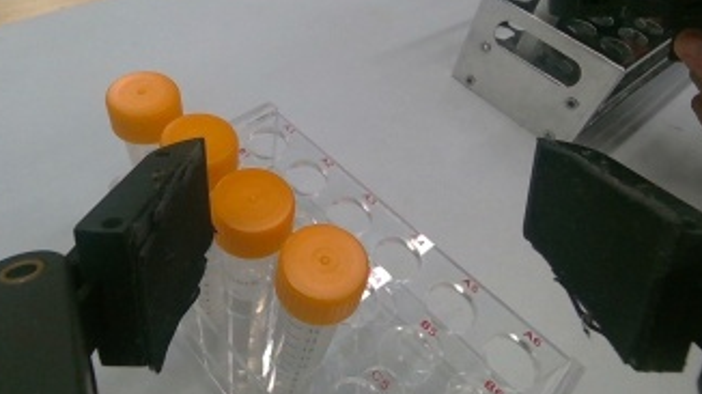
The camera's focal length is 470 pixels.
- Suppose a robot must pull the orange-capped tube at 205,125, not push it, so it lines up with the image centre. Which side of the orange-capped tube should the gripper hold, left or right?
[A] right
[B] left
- A
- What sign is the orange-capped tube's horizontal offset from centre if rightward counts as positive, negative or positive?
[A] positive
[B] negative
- B
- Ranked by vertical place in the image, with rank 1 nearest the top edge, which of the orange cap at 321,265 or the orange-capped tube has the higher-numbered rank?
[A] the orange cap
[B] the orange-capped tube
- A
